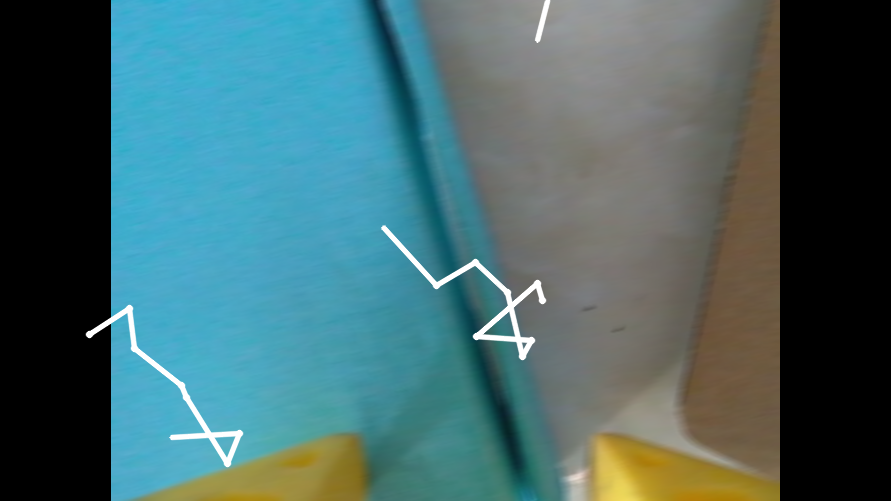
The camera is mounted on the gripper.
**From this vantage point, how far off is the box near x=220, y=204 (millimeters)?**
about 116mm

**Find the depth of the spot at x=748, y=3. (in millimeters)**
about 103mm

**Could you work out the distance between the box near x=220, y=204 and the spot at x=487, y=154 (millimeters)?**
about 60mm

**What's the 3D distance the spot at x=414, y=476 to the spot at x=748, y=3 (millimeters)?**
about 118mm

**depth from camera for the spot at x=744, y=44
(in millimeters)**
about 104mm

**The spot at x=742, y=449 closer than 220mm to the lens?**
yes

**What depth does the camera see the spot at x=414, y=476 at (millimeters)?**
about 107mm

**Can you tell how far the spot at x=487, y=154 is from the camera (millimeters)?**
about 120mm

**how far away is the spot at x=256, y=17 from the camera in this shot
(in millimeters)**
about 102mm

